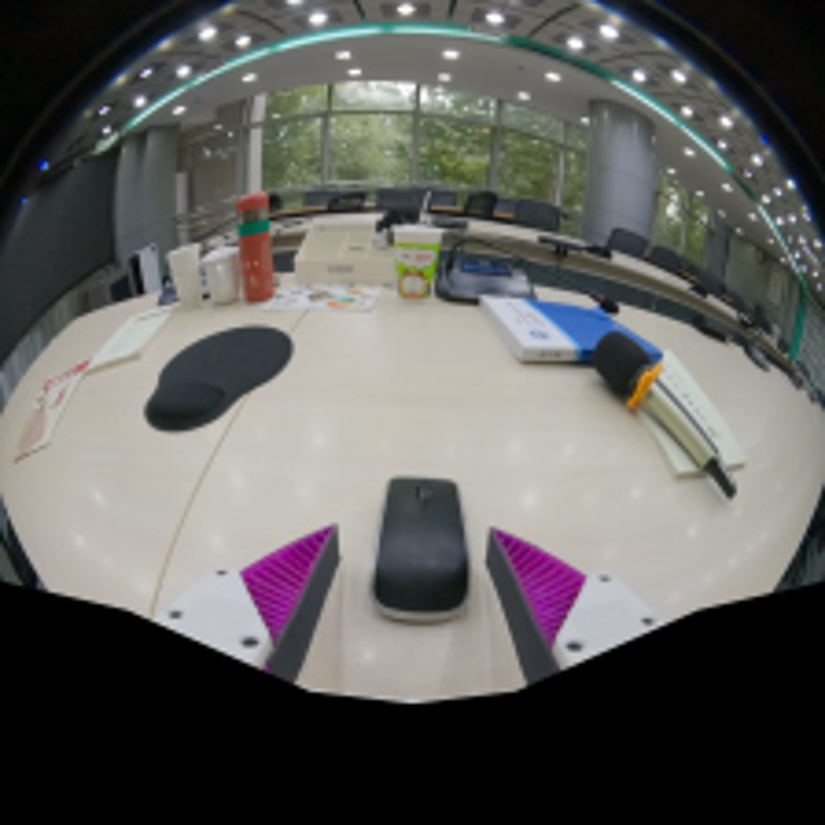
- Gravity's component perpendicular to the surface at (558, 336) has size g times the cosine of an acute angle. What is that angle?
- approximately 2°
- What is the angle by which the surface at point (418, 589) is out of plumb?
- approximately 68°
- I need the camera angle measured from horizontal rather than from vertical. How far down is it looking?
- approximately 40°
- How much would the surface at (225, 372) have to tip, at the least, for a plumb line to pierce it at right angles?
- approximately 0°
